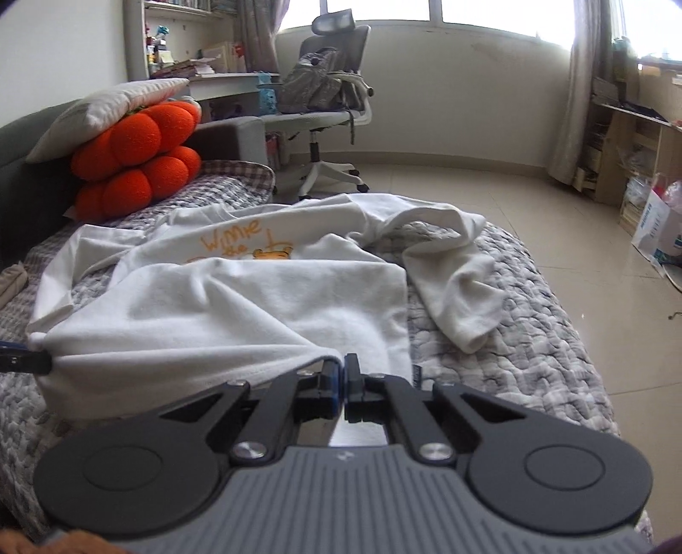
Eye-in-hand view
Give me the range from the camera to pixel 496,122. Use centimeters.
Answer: about 186.0 centimeters
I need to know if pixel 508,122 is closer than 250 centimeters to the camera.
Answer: yes
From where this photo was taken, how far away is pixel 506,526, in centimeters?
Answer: about 3.4 centimeters
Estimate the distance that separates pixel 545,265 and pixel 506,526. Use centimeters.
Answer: about 130.0 centimeters
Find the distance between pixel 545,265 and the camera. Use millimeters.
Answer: about 1073 millimeters
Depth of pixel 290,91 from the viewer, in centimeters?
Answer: about 142.1 centimeters
